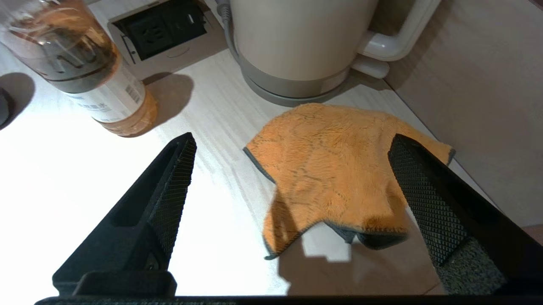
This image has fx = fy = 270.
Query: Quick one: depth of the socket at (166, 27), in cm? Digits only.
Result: 36
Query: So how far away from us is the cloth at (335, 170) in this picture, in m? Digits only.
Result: 0.24
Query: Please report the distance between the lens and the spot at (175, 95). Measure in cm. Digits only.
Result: 34
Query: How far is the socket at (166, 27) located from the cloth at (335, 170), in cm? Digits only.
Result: 29
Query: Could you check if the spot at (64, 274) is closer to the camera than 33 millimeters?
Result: no
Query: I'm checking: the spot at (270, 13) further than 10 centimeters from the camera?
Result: yes
